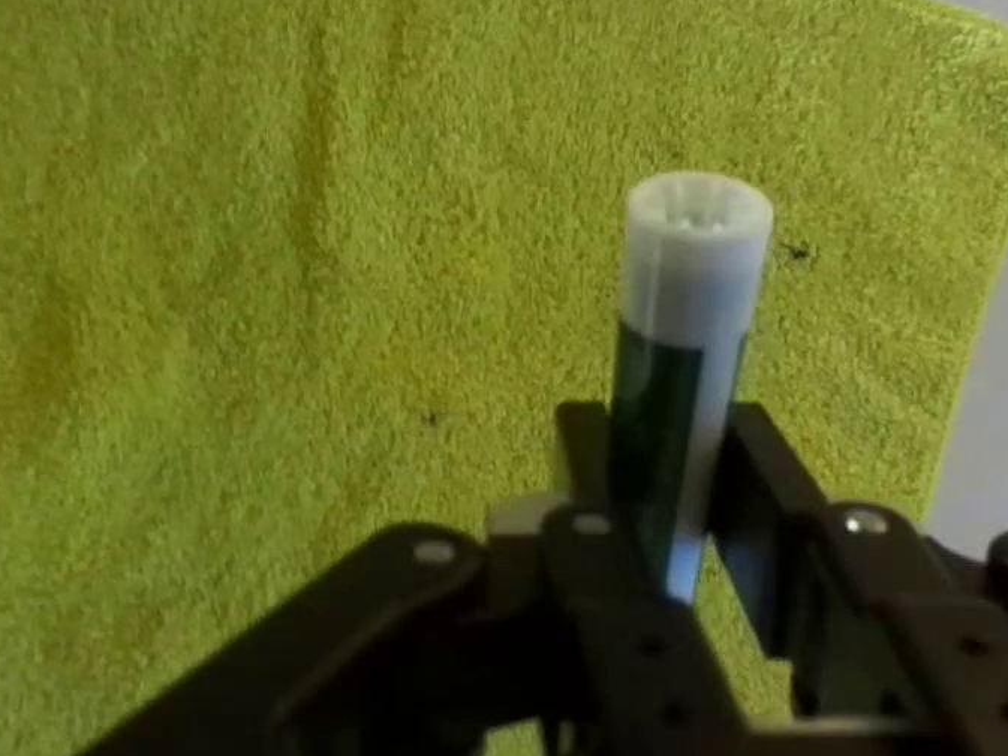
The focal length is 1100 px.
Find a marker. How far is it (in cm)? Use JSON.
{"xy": [697, 268], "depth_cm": 14.0}
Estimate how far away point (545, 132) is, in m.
0.294
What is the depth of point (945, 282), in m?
0.300
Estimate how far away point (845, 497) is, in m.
0.297
